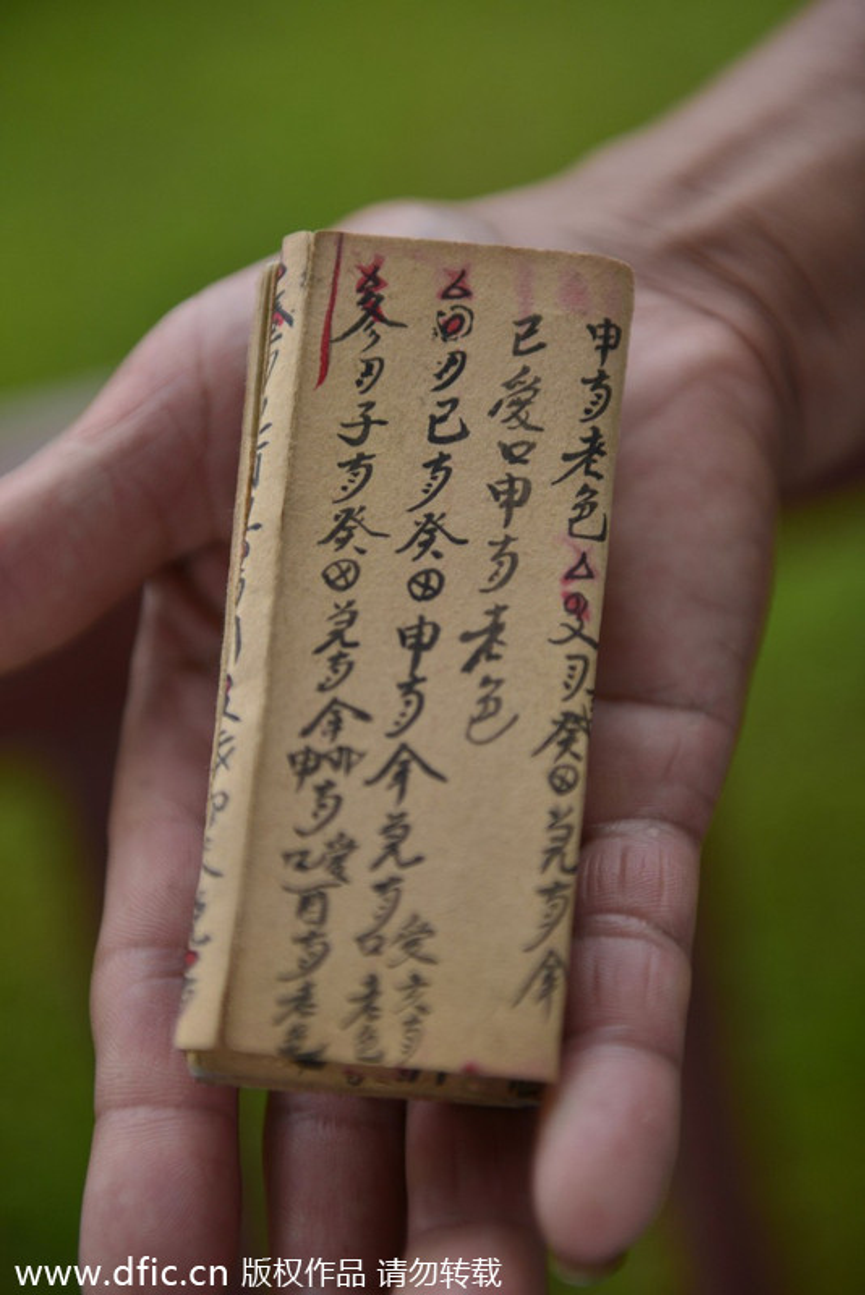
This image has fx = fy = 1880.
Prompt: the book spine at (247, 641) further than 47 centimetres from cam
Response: No

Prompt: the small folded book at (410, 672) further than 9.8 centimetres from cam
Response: Yes

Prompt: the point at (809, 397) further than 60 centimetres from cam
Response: No

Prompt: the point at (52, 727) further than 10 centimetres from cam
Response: Yes

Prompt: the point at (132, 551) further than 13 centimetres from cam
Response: Yes

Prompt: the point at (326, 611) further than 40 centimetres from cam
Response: No

